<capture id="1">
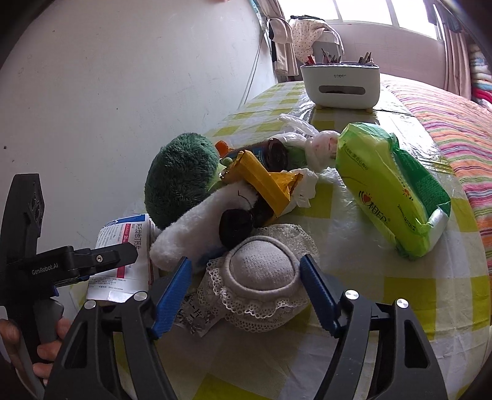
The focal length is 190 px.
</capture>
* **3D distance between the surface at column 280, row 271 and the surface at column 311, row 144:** 151mm
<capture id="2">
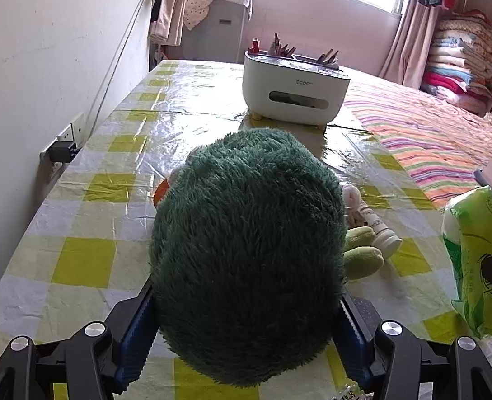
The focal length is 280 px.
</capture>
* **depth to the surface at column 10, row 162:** 409mm
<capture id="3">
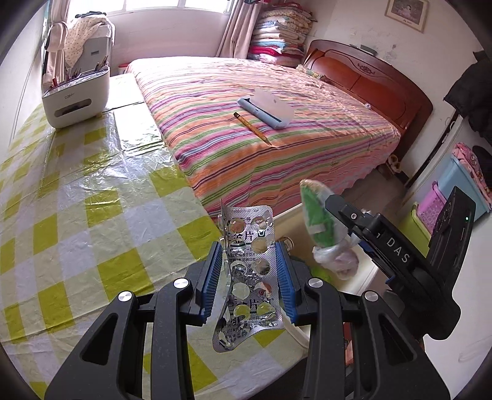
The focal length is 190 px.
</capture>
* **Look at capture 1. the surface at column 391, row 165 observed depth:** 121mm
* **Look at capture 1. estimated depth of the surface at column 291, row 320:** 120mm
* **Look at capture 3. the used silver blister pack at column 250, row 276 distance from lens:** 113mm
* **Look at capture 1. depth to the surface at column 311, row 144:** 198mm
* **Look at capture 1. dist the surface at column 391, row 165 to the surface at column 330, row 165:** 87mm
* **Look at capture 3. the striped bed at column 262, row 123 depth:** 438mm
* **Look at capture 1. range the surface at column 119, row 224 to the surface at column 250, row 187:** 186mm
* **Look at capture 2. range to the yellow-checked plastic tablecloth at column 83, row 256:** 220mm
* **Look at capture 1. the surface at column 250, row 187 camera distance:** 133mm
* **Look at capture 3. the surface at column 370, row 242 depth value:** 116mm
